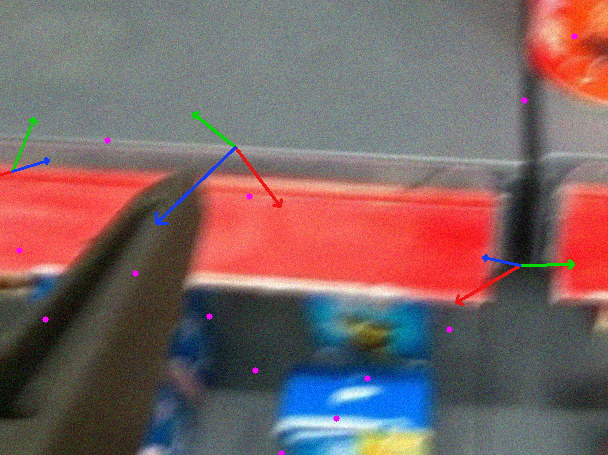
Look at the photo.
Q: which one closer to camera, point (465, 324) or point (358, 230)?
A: point (358, 230)
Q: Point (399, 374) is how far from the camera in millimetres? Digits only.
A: 440
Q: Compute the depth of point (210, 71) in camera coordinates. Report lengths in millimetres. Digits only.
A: 273
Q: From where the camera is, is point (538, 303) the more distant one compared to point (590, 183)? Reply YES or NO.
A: YES
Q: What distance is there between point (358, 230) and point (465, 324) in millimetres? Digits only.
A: 353
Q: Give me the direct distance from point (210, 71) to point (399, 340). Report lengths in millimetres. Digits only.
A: 292
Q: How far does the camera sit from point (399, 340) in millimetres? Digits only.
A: 514
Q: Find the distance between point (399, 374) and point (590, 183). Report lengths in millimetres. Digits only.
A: 250
